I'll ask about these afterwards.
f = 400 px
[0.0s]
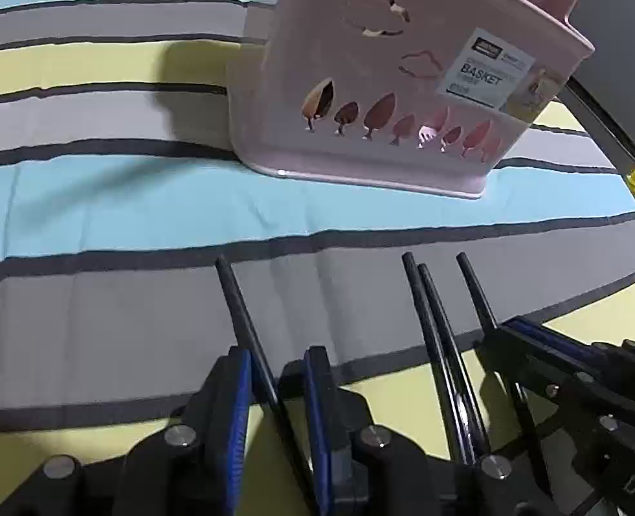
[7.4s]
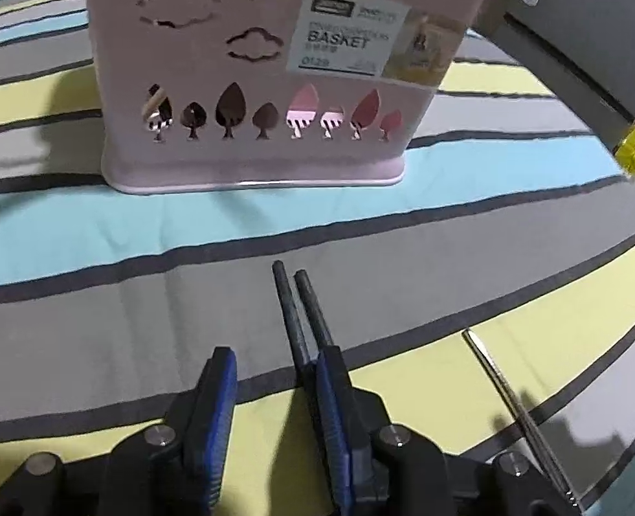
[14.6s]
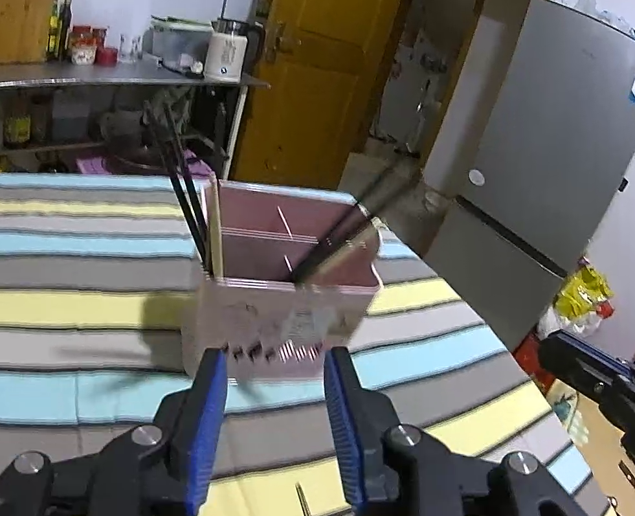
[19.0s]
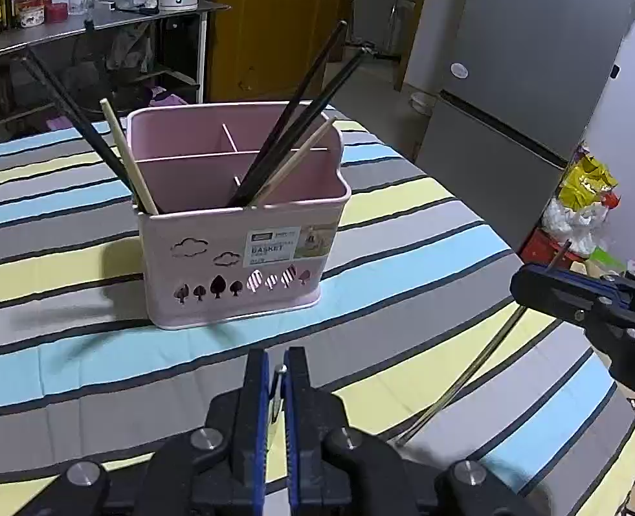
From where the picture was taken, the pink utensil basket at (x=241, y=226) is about 0.248 metres away.
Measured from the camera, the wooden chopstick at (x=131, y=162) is 0.177 metres away.
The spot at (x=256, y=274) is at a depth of 0.288 metres.
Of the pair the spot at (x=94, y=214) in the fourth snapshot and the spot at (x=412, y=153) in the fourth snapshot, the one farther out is the spot at (x=412, y=153) in the fourth snapshot.
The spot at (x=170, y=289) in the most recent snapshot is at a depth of 0.267 metres.
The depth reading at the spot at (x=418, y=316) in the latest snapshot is 0.346 metres.
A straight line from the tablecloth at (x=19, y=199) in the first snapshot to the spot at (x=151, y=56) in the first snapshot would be 0.113 metres long.
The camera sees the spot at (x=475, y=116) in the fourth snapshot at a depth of 1.140 metres.
